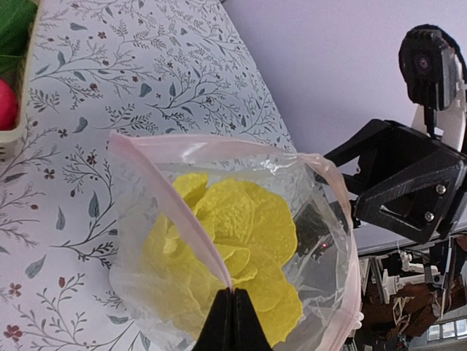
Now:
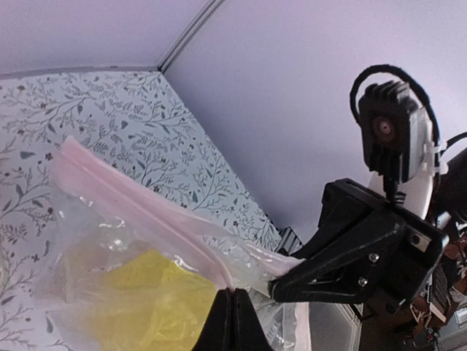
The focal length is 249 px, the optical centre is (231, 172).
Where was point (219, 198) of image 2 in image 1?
[264, 131]
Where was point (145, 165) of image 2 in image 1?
[200, 75]
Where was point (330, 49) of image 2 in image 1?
[397, 16]
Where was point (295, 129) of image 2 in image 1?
[350, 83]
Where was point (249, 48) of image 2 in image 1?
out of view
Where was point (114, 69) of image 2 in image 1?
out of view
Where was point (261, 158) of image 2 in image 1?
[308, 105]
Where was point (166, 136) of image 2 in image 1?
[222, 56]
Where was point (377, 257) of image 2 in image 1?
moved
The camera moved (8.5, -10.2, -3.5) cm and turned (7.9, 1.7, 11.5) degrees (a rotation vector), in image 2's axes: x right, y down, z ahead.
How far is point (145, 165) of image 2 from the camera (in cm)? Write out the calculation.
Same point in image 1: (200, 75)
Lens distortion: too large to triangulate
Estimated depth: about 55.0 cm
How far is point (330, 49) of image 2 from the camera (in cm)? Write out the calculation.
Same point in image 1: (397, 16)
Lens distortion: too large to triangulate
Estimated depth: about 59.7 cm
